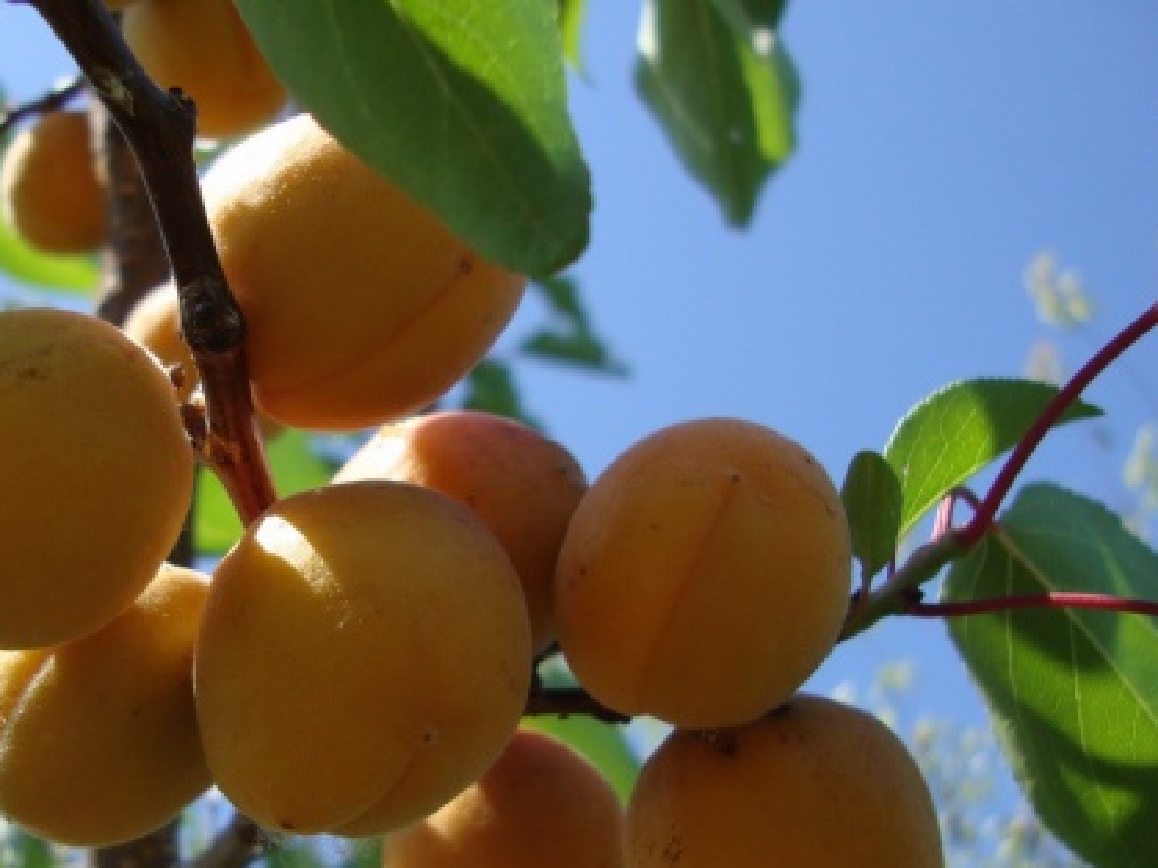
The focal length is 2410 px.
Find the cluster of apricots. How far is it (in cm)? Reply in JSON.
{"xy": [407, 615], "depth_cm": 29.5}
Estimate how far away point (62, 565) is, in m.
0.296
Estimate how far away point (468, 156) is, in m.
0.274
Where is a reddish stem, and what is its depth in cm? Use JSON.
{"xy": [1057, 416], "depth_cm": 35.6}
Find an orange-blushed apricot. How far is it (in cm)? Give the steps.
Location: (360, 659)
Endpoints: (266, 827), (449, 498)
Size in the image = sqrt((449 - 266)**2 + (827 - 498)**2) = 376 px
Actual size ~ 4.6 cm
Distance = focal length * actual size / size in the image = 2410 * 4.6 / 376 = 29.5 cm
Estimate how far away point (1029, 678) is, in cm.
37.1
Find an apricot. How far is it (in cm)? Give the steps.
Location: (338, 286)
Endpoints: (203, 181), (462, 374)
Size in the image = sqrt((462 - 203)**2 + (374 - 181)**2) = 323 px
Actual size ~ 4.3 cm
Distance = focal length * actual size / size in the image = 2410 * 4.3 / 323 = 32.1 cm
